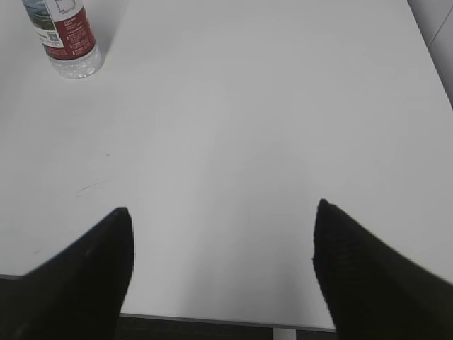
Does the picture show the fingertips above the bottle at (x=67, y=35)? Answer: No.
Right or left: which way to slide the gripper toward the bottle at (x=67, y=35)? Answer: Left.
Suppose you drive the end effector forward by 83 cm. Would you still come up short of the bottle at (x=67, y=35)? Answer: No.
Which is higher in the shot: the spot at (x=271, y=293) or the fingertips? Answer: The fingertips.
